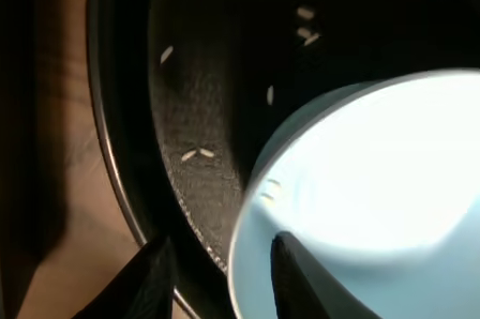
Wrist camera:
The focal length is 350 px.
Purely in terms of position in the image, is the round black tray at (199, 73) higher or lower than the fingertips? higher
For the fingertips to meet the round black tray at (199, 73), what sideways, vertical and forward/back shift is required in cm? left by 0.9, up by 3.1, forward by 6.0
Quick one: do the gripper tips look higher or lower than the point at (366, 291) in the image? higher
